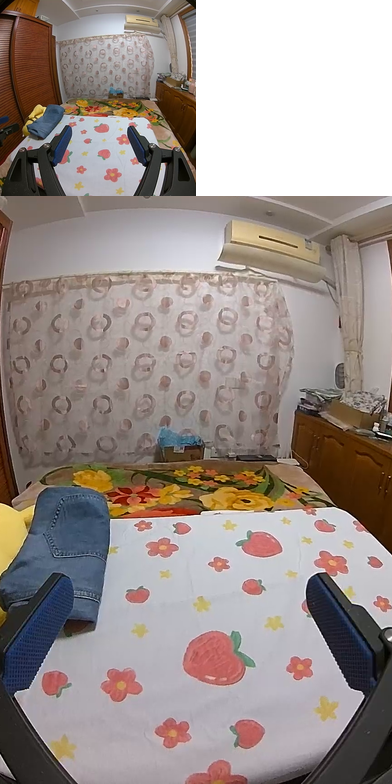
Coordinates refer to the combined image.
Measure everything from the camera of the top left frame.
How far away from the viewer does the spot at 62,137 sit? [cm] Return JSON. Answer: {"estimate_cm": 7.2}
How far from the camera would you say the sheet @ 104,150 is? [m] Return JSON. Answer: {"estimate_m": 0.275}
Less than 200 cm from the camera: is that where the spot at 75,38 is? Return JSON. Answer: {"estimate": true}
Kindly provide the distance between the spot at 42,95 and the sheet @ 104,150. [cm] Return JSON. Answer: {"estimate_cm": 77.5}
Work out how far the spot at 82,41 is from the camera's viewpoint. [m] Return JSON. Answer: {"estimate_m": 1.228}
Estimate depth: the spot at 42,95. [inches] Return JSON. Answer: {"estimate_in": 30.7}
